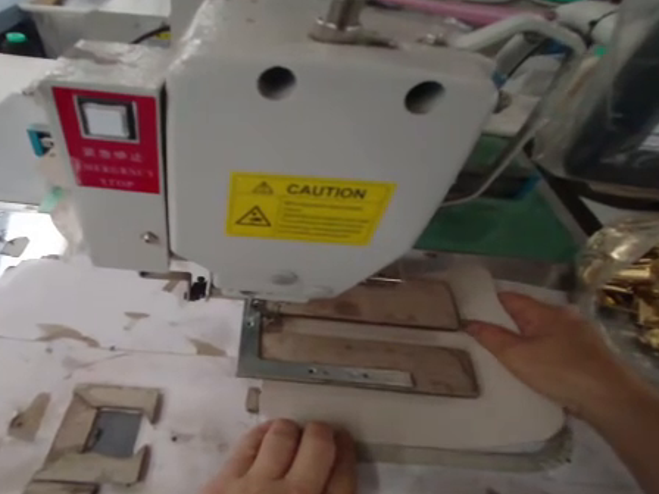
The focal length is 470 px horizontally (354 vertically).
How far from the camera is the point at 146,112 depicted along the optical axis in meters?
0.160

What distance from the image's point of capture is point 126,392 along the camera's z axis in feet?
0.906

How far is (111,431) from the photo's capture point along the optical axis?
257 mm

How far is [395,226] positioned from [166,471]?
8.79 inches

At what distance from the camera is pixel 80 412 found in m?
0.261

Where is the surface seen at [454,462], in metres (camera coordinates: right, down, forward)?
(0.076, 0.180, 0.301)

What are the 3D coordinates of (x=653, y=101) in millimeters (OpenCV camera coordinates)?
(166, -101, 308)

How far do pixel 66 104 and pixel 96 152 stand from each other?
2.5 cm

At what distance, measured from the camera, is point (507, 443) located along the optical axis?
32.1 cm

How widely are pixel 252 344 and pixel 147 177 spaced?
0.182 meters

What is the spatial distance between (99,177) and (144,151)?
1.05 inches

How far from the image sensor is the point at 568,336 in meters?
0.324

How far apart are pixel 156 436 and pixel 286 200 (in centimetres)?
21.2

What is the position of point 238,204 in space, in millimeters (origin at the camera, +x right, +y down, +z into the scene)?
(-38, -23, 192)

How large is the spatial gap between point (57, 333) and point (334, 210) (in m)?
0.246

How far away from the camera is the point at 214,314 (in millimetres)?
358

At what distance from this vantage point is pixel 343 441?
0.892ft

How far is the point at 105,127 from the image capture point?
0.162 m
